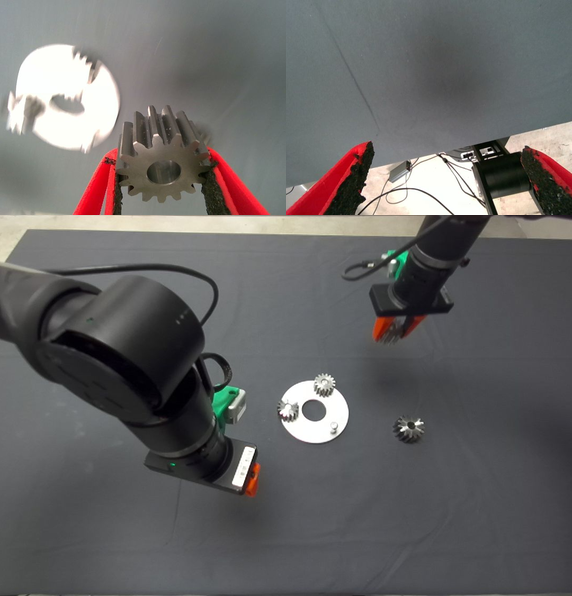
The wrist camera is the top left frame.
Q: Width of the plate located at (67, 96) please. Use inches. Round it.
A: roughly 5 in
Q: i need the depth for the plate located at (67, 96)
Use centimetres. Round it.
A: Close to 22 cm.
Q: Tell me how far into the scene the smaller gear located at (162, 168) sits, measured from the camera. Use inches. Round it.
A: It's about 3 in away.
